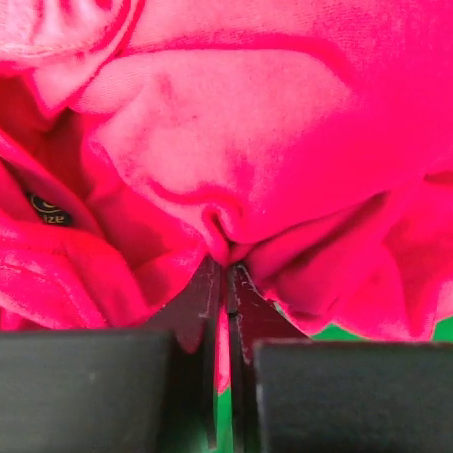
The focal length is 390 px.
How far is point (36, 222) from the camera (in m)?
0.132
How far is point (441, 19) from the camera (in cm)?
9.4
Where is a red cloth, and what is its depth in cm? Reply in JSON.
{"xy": [336, 132], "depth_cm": 10.4}
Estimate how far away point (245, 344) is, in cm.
7.2
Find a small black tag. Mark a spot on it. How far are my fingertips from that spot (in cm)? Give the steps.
Where the fingertips would meet: at (225, 271), depth ~ 14.9 cm
Small black tag: at (52, 216), depth ~ 13.5 cm
Forward = object depth - fingertip depth = 13.5 - 14.9 = -1.4 cm
Right of the fingertips ~ -6.0 cm
Down from the fingertips ~ -2.1 cm
Distance = sqrt(forward**2 + right**2 + down**2) = sqrt((-1.4)**2 + (-6.0)**2 + (-2.1)**2) = 6.5 cm
